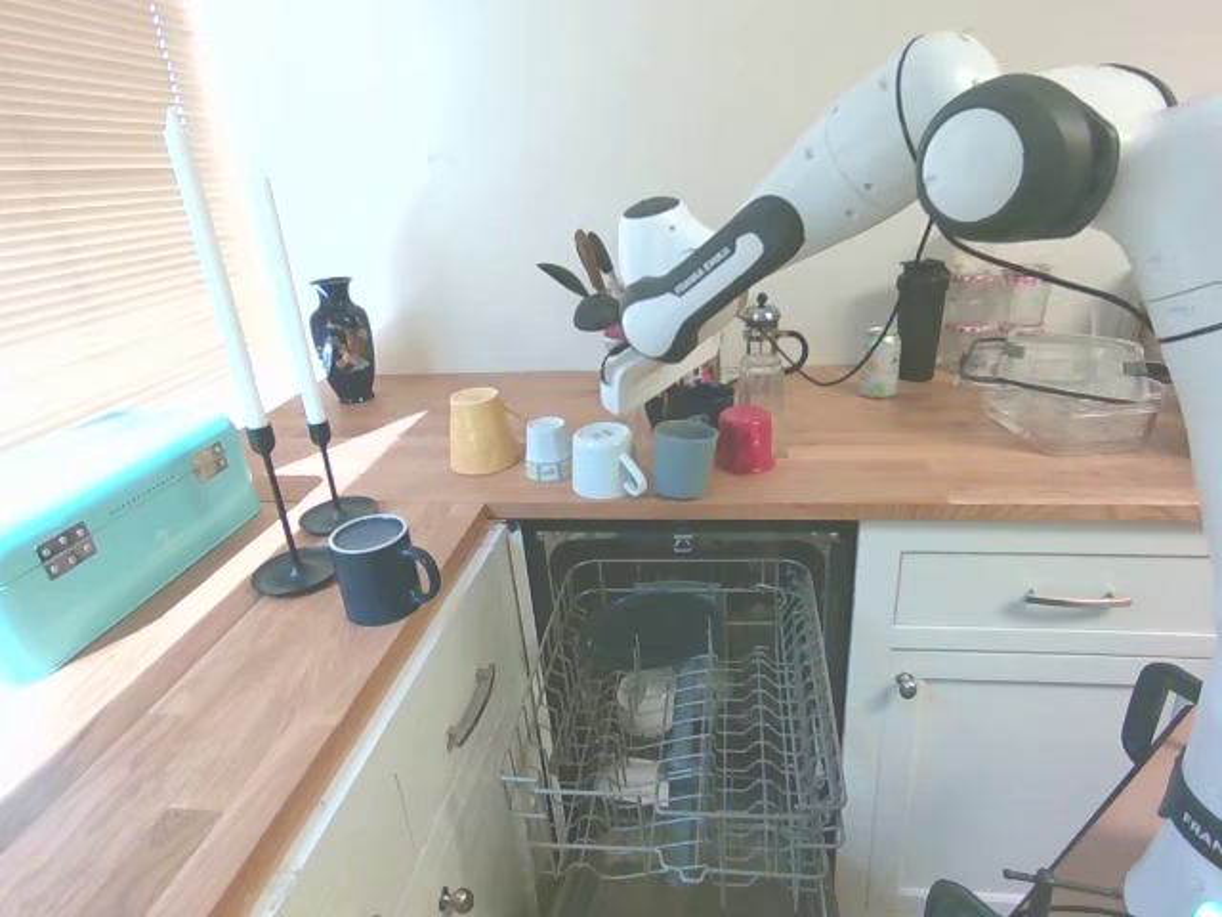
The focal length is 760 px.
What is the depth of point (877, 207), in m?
0.646
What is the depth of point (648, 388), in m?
1.002
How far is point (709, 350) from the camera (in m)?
1.058
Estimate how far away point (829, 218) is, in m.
0.661
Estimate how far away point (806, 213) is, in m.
0.662
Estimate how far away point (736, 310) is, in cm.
85.6
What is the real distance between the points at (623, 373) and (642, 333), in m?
0.148
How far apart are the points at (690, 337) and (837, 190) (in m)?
0.211
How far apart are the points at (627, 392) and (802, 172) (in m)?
0.388
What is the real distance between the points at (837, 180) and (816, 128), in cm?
5.3
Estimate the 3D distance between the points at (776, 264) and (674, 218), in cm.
20.7
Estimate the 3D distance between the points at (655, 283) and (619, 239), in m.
0.137
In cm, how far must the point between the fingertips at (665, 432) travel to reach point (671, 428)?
1.2
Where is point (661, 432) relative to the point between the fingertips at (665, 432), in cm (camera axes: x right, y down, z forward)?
-0.7, 0.1, -2.0
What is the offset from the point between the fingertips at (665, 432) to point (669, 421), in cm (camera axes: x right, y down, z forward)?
0.4, -1.6, -1.5
